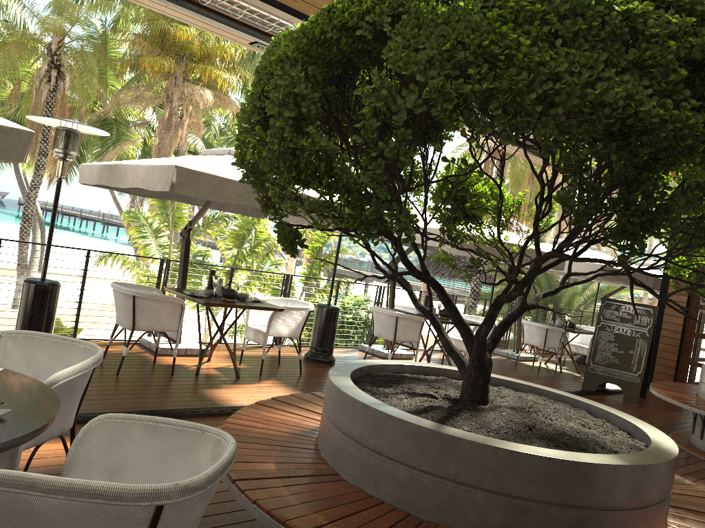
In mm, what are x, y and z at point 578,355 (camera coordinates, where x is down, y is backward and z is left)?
(1949, -11489, -4257)

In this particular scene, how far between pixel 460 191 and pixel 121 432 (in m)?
2.58

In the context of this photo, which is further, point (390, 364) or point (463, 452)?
point (390, 364)

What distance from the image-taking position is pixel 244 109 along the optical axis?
2.37 meters

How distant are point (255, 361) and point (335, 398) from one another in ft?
14.7

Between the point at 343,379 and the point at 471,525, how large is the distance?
901 millimetres

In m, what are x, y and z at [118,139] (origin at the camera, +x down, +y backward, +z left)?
(-4.83, -26.00, 9.98)

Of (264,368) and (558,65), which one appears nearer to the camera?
(558,65)

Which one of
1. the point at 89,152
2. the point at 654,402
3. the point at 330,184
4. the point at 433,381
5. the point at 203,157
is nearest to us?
the point at 330,184

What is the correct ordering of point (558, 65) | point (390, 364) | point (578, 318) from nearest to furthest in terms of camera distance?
point (558, 65) → point (390, 364) → point (578, 318)

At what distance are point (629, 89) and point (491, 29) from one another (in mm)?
421

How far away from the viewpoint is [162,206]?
13.2 meters

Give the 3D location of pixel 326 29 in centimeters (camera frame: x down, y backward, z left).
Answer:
(-74, -203, 9)

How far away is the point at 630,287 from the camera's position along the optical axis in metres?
2.08

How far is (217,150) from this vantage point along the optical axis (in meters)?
6.10

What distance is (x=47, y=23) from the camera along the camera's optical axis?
694 inches

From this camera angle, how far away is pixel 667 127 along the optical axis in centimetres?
155

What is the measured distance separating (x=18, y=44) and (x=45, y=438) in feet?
64.2

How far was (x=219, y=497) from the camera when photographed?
333 centimetres

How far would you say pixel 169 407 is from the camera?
4.77 meters

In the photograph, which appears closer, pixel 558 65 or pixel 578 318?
pixel 558 65

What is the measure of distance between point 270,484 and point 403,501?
507 mm

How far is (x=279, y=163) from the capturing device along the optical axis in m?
2.09
